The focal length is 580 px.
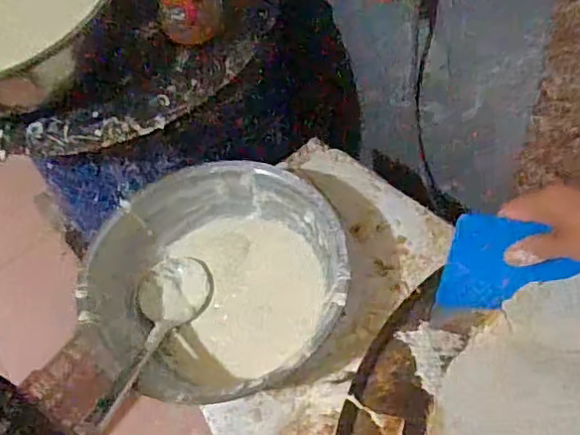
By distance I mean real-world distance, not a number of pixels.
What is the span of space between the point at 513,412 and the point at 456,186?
64.2 centimetres

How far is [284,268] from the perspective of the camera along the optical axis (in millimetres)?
883

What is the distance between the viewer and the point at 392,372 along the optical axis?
0.500 metres

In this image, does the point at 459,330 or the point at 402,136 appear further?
the point at 402,136

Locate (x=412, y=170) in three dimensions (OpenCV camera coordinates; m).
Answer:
(0.244, -0.094, 1.148)

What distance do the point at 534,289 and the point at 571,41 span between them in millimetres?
368

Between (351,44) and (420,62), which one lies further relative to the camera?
(351,44)

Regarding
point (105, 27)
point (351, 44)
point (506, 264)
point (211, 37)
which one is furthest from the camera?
point (351, 44)

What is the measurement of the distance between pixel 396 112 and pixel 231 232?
1.369 ft

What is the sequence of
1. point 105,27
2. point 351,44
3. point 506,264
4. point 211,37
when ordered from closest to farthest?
point 506,264
point 105,27
point 211,37
point 351,44

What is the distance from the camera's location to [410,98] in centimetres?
105.6

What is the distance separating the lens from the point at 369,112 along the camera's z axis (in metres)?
1.177

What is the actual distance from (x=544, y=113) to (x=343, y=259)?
345 millimetres

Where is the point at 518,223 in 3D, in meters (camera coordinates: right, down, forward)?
(0.191, 0.005, 0.482)

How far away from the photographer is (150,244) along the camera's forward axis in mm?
934

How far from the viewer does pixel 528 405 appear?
0.461 meters

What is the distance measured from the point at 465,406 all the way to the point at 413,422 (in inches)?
1.72

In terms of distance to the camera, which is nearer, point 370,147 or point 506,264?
point 506,264

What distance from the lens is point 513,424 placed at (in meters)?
0.454

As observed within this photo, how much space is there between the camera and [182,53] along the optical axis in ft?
2.858

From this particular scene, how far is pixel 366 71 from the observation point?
1.122 metres

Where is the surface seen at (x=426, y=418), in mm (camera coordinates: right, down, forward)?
(111, 164, 470)

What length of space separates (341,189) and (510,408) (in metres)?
0.551
